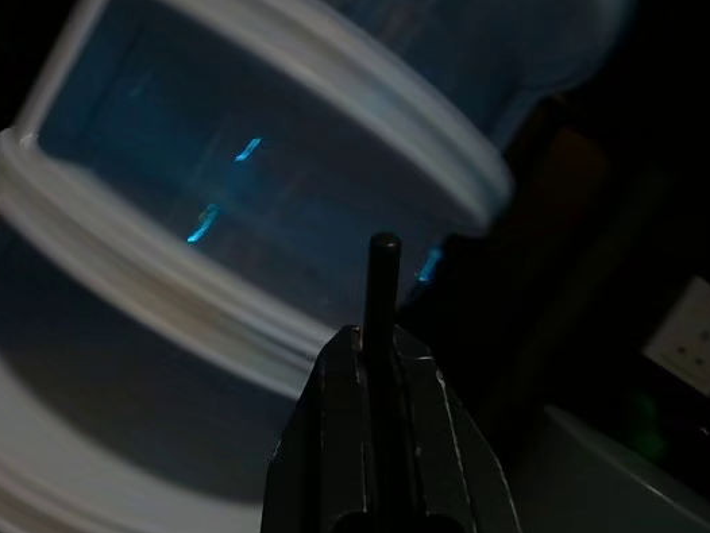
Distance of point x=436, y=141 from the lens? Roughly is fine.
23 cm
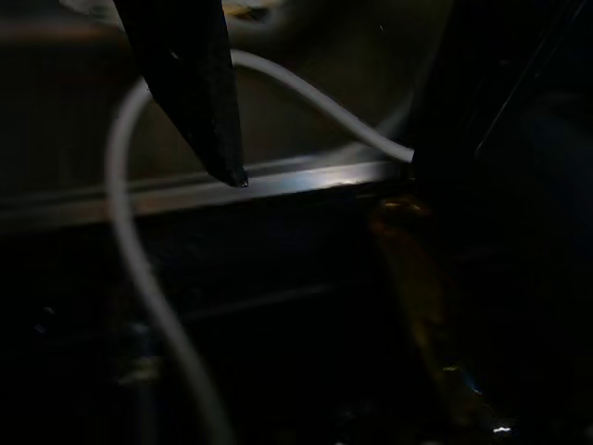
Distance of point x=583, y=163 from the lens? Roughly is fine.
24 cm
